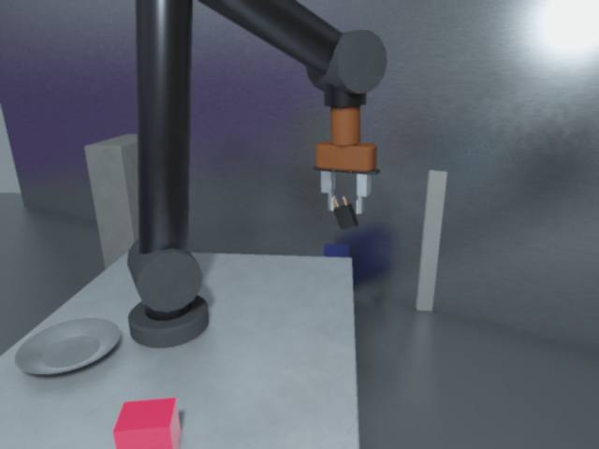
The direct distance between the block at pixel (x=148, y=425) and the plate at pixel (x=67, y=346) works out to 1.0 ft.
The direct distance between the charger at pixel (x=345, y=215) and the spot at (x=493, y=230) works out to 5.4 ft.
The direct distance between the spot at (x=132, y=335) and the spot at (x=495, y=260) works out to 6.7 ft.
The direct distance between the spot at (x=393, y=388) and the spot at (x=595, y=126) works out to 4.8 ft.
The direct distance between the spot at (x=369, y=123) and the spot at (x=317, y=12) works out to 2.2 ft.
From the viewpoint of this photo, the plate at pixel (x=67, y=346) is 2.2 ft away.
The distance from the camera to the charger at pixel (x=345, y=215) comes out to 2.7 ft.
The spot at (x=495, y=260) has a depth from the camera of 7.4 ft.
